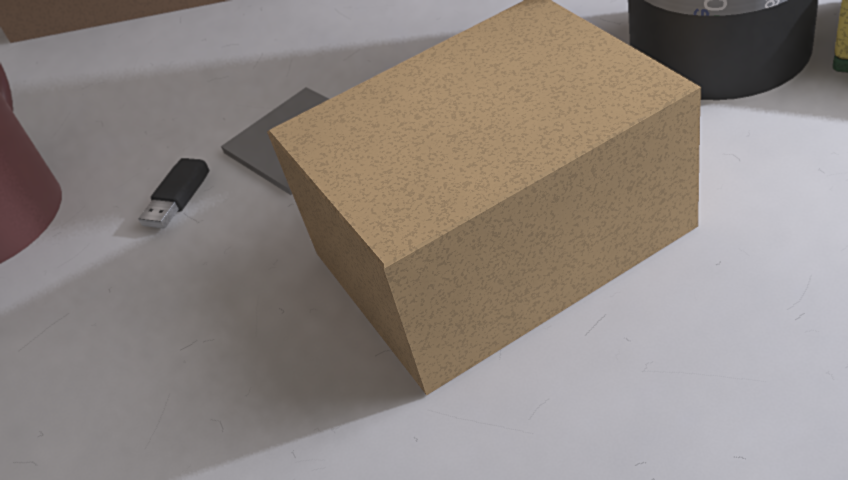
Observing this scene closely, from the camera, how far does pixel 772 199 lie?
32.3cm

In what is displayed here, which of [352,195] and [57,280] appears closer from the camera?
[352,195]

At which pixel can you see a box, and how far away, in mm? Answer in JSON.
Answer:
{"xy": [494, 181], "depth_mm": 265}

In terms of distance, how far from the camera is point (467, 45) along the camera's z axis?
319 mm

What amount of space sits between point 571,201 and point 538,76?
4.8 centimetres

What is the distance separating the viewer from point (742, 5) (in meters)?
0.336

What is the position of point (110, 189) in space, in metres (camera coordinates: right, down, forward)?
(-0.143, -0.023, 0.409)

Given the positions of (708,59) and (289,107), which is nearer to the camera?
(708,59)

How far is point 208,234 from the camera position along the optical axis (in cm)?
37.3

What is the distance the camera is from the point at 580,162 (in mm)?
268

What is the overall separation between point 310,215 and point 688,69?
0.166 meters

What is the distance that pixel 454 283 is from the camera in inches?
10.59

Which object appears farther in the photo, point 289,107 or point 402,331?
point 289,107

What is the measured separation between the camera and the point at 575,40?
0.308 metres

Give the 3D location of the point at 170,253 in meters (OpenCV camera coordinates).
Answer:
(-0.104, 0.006, 0.369)

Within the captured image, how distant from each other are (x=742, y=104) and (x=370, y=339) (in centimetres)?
17.9

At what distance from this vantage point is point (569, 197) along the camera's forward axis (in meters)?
0.275
